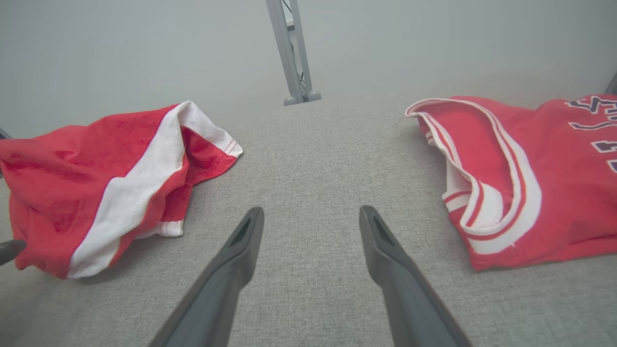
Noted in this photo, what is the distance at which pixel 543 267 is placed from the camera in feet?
0.474

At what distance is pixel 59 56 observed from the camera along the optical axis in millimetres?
610

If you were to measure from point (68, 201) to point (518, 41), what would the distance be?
3.134ft

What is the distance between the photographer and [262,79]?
672 millimetres

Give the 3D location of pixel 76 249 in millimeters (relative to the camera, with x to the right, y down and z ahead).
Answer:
(-170, 42, 169)

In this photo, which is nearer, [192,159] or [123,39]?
[192,159]

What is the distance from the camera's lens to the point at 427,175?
0.687 feet

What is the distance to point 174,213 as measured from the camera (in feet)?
0.705

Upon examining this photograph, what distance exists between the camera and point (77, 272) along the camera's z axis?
17.9 cm

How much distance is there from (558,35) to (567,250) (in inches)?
32.05

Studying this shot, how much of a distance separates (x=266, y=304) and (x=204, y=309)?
0.105m

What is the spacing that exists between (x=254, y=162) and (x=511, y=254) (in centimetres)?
23.4

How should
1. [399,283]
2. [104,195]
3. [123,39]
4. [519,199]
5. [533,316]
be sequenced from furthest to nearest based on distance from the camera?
[123,39], [104,195], [519,199], [533,316], [399,283]

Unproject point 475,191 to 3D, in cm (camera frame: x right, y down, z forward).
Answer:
(10.2, -0.1, 14.4)

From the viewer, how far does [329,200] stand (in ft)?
0.684

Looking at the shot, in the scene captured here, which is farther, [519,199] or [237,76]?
[237,76]

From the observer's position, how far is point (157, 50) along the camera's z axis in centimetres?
61.6

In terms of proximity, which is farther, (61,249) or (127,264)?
(127,264)

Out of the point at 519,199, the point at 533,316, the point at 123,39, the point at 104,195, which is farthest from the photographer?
the point at 123,39

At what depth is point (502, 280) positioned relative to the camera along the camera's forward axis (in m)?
0.144

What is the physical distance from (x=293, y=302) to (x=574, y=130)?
268 mm

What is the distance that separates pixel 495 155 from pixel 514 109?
0.225 feet

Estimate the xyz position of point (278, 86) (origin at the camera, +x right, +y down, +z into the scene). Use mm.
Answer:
(-85, -306, 688)
